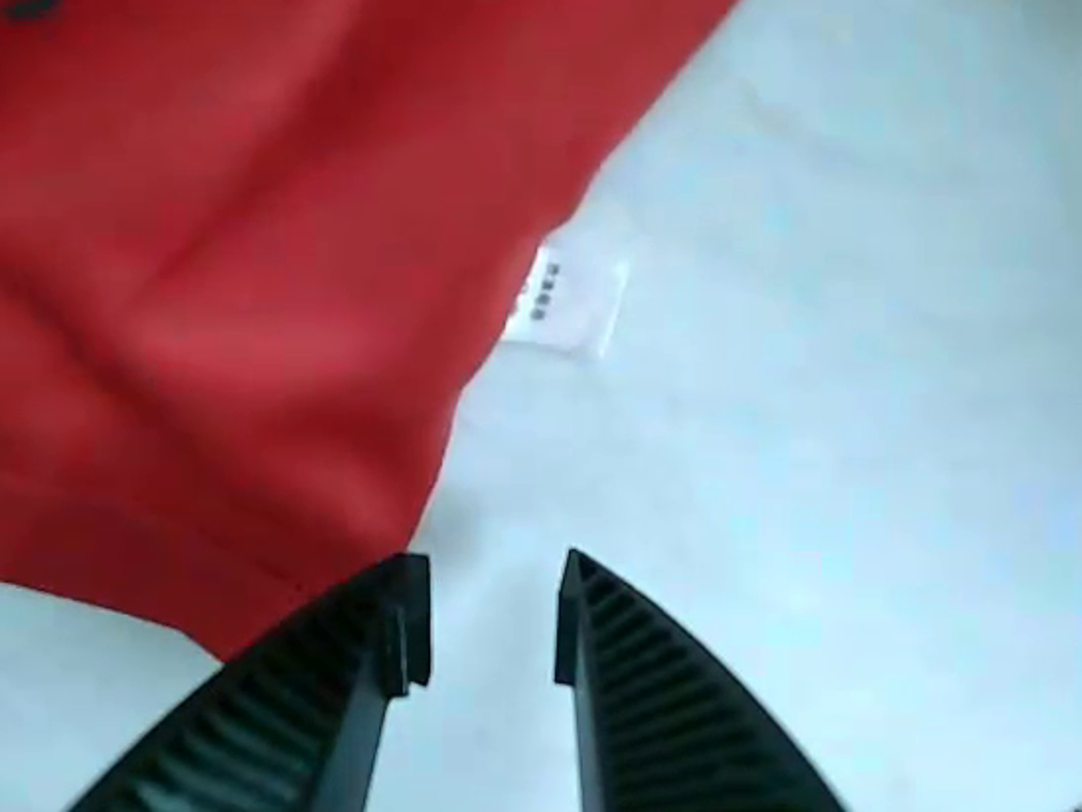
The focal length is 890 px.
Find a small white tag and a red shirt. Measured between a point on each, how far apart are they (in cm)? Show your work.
Small white tag: pixel (567, 303), depth: about 12.4 cm
Red shirt: pixel (190, 240), depth: about 11.8 cm
Difference across the image: about 5.1 cm
Depth difference = 12.4 - 11.8 = 0.6 cm
Total distance = sqrt(difference across the image^2 + depth difference^2) = sqrt(5.1^2 + 0.6^2) = 5.1 cm
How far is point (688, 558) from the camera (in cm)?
14.3
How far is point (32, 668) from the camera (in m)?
0.148
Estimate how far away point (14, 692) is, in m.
0.150
